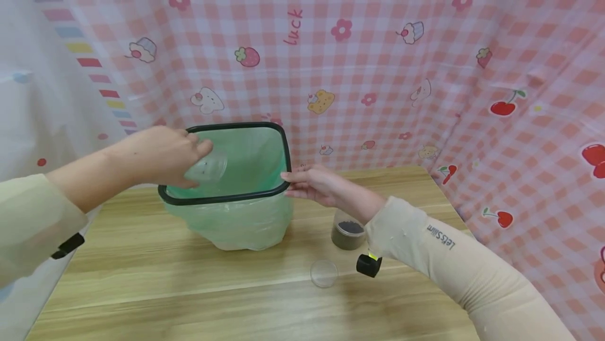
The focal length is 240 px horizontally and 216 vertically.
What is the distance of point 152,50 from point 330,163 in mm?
530

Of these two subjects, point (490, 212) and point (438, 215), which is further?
point (438, 215)

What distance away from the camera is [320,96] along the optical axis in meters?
0.550

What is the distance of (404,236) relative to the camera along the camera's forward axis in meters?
0.287

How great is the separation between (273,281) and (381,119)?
51.3 centimetres

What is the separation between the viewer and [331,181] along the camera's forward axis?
34.8cm

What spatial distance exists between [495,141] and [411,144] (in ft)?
0.698

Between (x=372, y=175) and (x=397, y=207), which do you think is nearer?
(x=397, y=207)

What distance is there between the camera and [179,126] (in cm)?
55.4

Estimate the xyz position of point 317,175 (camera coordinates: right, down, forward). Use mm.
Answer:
(19, 8, 361)

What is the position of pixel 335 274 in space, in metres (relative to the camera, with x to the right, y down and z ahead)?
(0.071, 0.264, 0.542)

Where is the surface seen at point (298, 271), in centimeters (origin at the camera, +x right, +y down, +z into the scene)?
(-1.5, 25.9, 54.6)

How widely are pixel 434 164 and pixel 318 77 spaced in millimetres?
482

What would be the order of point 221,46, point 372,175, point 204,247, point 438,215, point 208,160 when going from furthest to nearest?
point 372,175
point 438,215
point 204,247
point 208,160
point 221,46

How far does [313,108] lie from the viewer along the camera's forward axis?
0.572 meters

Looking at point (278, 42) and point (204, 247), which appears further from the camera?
point (204, 247)

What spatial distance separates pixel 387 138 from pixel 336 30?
1.154 feet

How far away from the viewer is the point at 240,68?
0.468m

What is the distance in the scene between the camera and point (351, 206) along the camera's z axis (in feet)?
1.105

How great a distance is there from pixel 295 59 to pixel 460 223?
633 mm

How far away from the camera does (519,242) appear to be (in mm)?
500

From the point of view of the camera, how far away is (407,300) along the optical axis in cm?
49.7

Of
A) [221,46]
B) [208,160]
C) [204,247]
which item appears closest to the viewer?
[221,46]
